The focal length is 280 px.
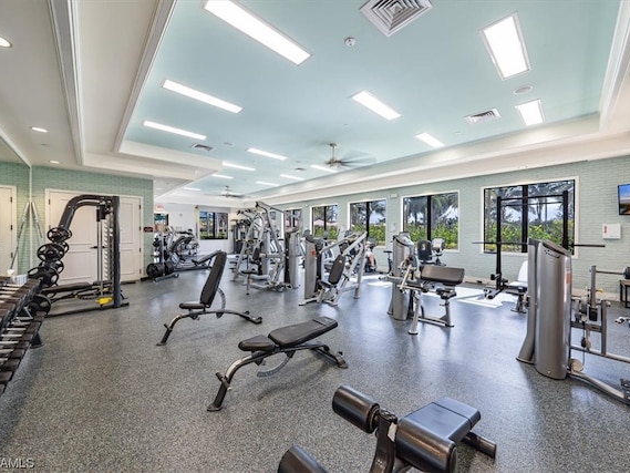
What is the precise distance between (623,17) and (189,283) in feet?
26.7

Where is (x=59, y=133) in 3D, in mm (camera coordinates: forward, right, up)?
(4213, -3848, 1549)

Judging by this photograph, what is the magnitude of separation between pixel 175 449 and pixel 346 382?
1.30 meters

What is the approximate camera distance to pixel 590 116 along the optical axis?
4657mm

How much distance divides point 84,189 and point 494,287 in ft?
32.1

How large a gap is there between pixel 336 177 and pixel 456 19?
6.94m

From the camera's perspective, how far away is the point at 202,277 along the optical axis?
26.5 feet

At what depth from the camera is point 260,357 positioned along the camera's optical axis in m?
2.27

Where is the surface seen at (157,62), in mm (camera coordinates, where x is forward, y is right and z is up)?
(3220, -1809, 2000)

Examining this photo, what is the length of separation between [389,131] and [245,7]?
11.7ft

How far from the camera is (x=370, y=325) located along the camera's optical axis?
386 centimetres

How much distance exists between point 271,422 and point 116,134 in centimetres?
531

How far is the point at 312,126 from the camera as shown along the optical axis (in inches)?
203

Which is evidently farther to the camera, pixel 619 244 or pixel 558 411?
pixel 619 244

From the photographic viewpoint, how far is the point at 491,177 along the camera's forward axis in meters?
6.74

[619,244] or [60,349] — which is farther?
[619,244]

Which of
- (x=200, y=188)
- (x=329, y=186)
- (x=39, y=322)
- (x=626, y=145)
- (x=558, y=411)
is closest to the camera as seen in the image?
(x=558, y=411)

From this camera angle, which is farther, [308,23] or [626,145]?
[626,145]

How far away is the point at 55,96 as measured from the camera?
10.3ft

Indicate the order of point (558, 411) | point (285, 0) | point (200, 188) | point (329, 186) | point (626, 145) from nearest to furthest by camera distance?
1. point (558, 411)
2. point (285, 0)
3. point (626, 145)
4. point (329, 186)
5. point (200, 188)

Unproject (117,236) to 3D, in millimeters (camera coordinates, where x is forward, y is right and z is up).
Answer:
(4668, -3287, -1)

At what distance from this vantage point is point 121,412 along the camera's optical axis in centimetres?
198

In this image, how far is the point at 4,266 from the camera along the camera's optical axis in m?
5.26
